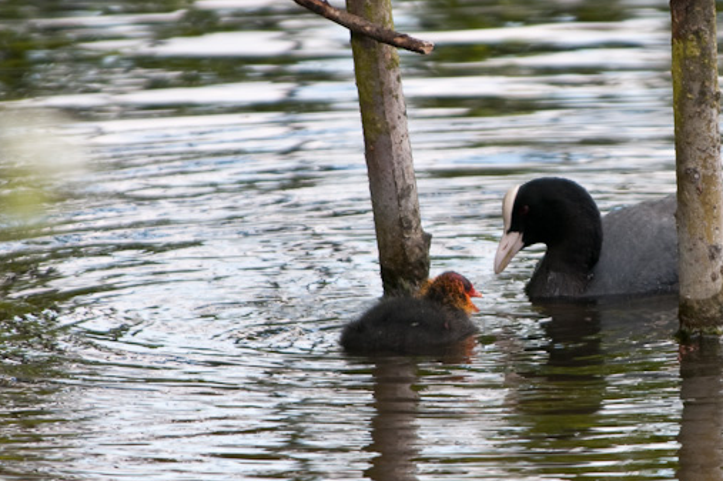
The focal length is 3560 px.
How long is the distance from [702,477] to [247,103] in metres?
15.1

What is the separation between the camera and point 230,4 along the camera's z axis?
121 feet

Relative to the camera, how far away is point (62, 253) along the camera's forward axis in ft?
72.5

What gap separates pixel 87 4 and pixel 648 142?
440 inches

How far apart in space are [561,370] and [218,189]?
7.49 m

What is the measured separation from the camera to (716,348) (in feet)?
58.7

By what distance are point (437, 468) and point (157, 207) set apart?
937 cm

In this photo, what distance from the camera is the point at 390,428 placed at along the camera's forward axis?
15953 mm

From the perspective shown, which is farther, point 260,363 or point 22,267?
point 22,267

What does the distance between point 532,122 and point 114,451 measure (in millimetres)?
12429

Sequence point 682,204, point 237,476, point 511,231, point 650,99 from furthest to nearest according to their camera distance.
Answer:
point 650,99, point 511,231, point 682,204, point 237,476

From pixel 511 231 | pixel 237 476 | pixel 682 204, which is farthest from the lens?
pixel 511 231

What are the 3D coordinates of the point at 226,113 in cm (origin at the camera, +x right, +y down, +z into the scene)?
(-108, -102, 2858)

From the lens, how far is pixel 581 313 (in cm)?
2023

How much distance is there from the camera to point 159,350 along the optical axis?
18.4 meters

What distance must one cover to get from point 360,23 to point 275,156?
25.5 ft

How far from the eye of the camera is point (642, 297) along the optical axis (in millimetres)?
21103

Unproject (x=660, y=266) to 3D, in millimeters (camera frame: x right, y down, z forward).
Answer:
(1786, 153, 21224)

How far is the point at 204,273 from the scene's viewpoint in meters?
21.2

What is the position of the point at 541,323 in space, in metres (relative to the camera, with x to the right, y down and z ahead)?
(1.00, 0.46, 19.79)

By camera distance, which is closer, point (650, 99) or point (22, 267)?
point (22, 267)

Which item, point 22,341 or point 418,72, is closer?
point 22,341

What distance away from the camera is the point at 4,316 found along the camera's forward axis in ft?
64.5
